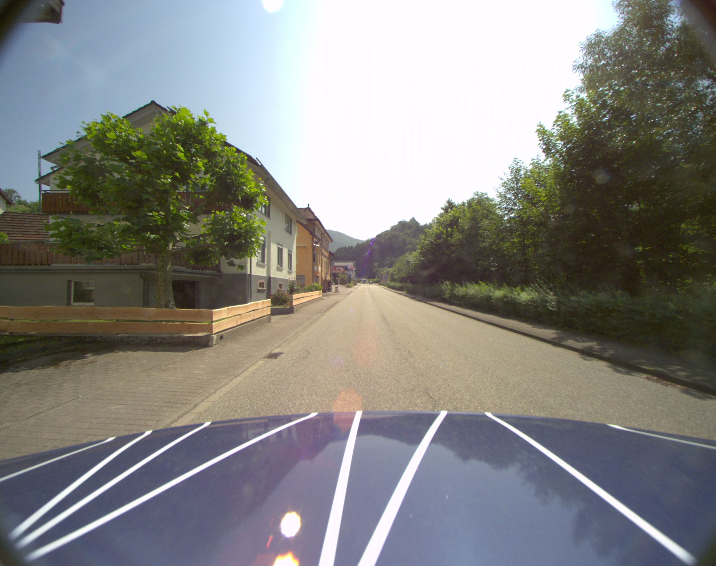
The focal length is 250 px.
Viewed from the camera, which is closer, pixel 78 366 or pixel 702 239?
pixel 78 366

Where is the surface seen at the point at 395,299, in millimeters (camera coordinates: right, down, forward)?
(3511, 1343, 24614)

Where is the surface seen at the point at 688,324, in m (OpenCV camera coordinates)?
(6.45, 0.75, 4.93)

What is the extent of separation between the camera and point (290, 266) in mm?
21108

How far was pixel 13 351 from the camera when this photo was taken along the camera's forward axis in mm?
4821

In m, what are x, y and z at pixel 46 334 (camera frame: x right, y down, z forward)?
(-6.73, 1.05, 5.40)

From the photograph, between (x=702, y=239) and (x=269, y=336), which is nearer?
(x=269, y=336)

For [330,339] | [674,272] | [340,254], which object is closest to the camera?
[330,339]

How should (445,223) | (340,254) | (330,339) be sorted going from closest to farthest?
(330,339), (445,223), (340,254)

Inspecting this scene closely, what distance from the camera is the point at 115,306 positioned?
9.04m

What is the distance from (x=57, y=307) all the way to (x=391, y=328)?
1212cm

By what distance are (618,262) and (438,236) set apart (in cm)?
1697

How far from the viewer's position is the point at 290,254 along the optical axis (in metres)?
20.8

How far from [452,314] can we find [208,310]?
511 inches

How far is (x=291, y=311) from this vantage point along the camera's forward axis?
42.2ft

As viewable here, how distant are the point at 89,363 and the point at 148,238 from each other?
283 centimetres

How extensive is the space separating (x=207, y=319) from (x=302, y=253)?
23.3 metres

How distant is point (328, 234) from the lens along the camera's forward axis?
36029mm

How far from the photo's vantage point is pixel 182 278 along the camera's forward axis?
1108 cm

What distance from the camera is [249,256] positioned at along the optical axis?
7.94m

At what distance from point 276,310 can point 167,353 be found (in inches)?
286

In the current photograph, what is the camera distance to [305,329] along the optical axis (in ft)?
30.4

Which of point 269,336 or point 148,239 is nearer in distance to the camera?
point 148,239
